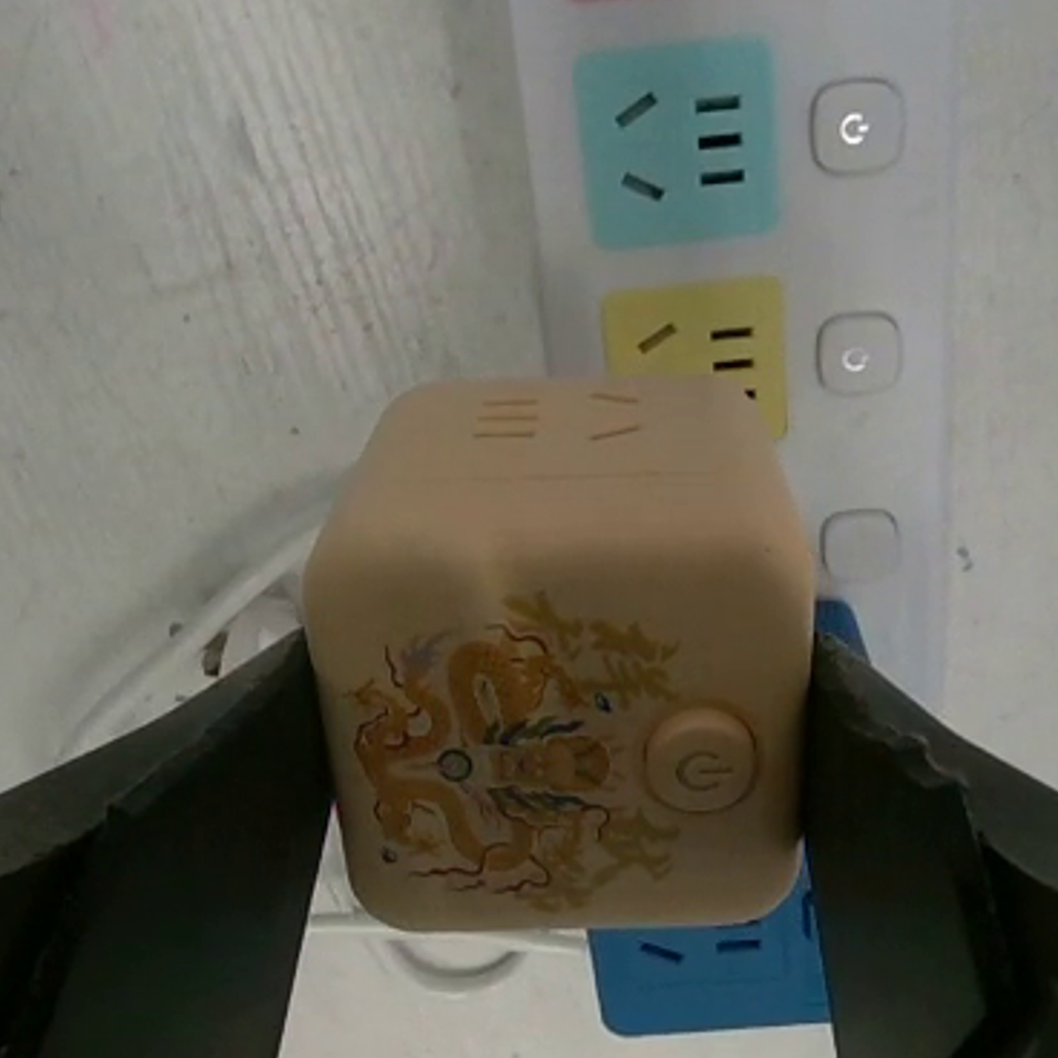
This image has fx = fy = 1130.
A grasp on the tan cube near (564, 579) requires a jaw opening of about 5.5 cm.
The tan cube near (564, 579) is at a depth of 12.2 cm.
